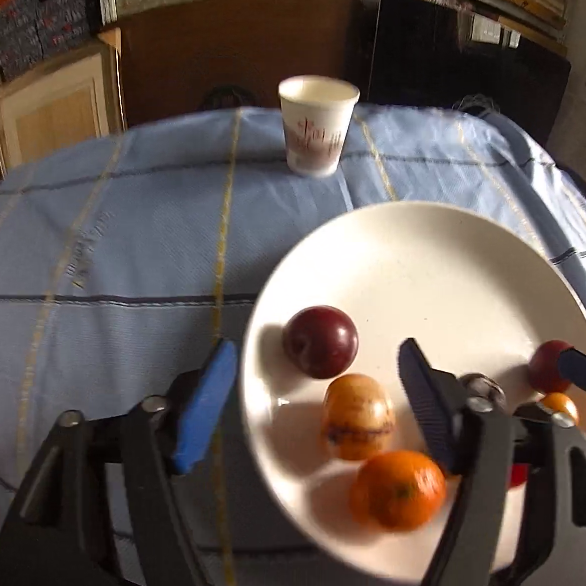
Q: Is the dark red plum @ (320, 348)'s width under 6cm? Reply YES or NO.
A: YES
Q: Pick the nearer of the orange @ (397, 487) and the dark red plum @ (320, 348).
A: orange
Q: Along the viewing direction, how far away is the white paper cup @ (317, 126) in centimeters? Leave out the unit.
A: 24.4
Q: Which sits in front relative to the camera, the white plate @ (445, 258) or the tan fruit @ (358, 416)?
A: tan fruit
